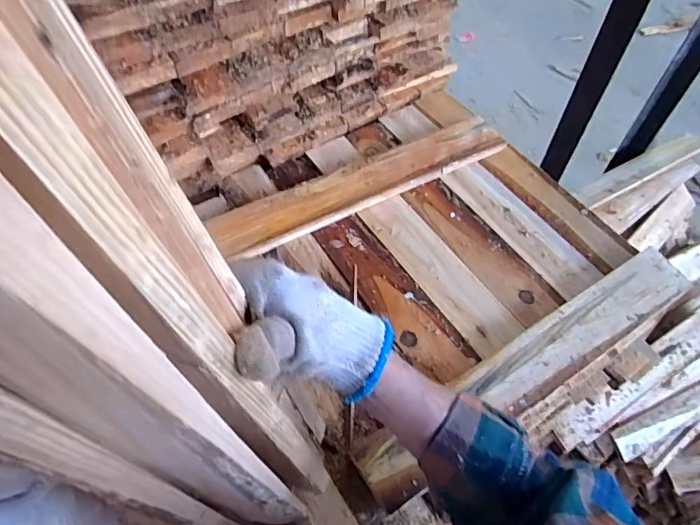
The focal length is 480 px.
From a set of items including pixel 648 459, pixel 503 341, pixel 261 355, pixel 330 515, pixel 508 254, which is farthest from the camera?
pixel 648 459

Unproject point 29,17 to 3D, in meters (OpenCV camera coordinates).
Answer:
(-0.084, -0.065, 0.132)

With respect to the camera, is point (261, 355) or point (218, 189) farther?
point (218, 189)

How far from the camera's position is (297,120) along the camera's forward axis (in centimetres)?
72.6

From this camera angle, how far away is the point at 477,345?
572 millimetres

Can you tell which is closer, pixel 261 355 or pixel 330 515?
pixel 261 355

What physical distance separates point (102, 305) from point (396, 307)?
1.538ft

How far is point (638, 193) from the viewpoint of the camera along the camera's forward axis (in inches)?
45.03

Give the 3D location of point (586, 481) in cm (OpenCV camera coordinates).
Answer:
(16.6, 15.2, 32.6)

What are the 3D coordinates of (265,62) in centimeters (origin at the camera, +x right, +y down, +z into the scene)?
(-10.5, -25.4, 61.4)

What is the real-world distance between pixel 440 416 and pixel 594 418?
91.5 cm

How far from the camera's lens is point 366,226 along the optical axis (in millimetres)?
676

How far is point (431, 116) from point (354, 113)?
131mm

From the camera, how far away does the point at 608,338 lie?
54.2 cm

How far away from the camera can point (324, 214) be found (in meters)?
0.665

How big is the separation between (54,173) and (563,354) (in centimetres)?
53.2

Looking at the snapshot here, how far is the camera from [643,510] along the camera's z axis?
1.180 meters

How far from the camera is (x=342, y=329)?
31.8 centimetres

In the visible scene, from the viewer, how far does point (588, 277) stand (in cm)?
62.1

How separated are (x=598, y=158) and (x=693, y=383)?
1772 mm

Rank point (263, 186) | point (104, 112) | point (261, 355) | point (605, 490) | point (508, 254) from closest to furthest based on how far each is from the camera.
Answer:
point (104, 112), point (261, 355), point (605, 490), point (508, 254), point (263, 186)

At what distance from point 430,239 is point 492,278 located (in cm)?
10.1
